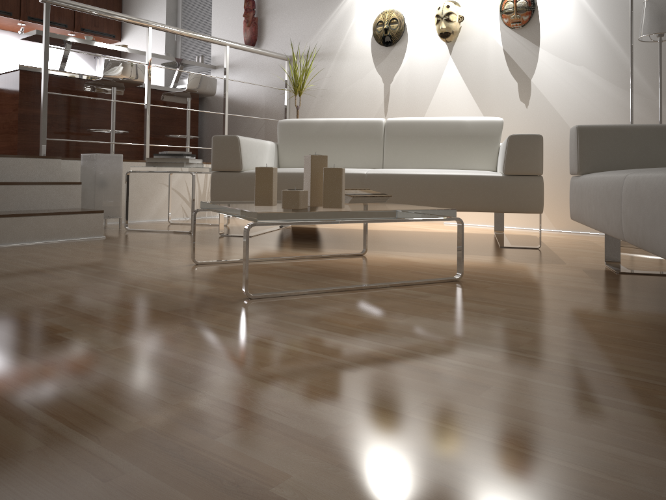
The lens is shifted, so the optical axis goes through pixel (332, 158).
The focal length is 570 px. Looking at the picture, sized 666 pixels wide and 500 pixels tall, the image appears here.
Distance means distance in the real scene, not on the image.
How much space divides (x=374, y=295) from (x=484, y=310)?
0.34 metres

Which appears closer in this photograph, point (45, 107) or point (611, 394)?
point (611, 394)

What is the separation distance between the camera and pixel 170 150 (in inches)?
232

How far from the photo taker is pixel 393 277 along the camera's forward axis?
2029 mm

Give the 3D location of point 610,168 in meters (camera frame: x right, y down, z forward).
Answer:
(1.08, 0.04, 2.21)

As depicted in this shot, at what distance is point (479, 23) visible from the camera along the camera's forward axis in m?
4.25

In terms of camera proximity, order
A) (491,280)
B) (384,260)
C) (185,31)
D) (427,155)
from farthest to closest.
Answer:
(185,31) > (427,155) > (384,260) > (491,280)

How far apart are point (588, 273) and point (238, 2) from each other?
15.5ft

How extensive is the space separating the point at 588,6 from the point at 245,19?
322 cm

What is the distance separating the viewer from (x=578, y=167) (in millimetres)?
2249

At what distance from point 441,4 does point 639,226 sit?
3.26m

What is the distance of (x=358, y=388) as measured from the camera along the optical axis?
0.97 metres

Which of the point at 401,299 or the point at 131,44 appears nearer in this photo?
the point at 401,299

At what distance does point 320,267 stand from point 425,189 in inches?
35.0

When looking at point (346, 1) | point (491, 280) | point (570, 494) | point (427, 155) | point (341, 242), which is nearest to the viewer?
point (570, 494)

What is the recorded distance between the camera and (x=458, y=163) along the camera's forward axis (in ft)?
11.4

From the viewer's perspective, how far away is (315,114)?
5236 mm

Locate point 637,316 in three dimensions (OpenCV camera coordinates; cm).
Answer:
(81, 42, 151)

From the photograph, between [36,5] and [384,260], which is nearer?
[384,260]

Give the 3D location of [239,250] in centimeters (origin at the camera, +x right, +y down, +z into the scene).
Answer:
(-44, 43, 268)

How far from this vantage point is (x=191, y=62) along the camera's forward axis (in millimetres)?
5885

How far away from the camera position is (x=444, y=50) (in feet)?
14.5

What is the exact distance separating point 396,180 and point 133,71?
115 inches
